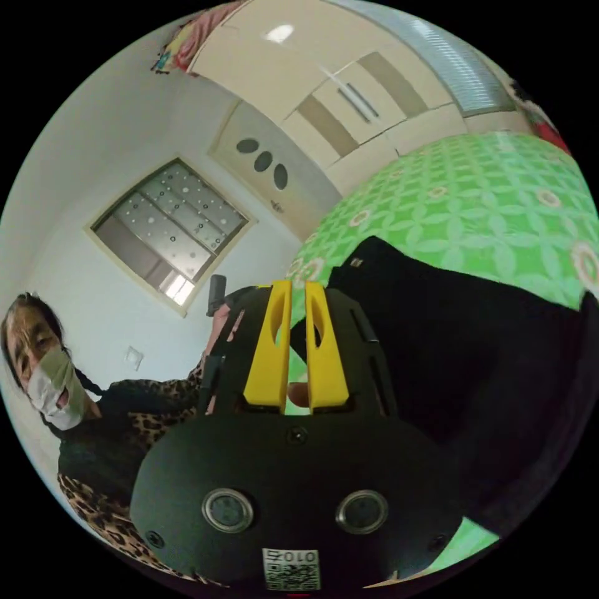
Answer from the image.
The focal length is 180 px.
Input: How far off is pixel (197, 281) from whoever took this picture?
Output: 1.79 meters
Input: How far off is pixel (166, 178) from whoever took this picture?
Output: 1.48 meters
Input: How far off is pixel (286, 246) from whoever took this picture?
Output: 2.43 meters
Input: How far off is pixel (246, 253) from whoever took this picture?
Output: 2.10 meters
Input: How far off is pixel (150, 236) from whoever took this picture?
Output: 1.47 meters
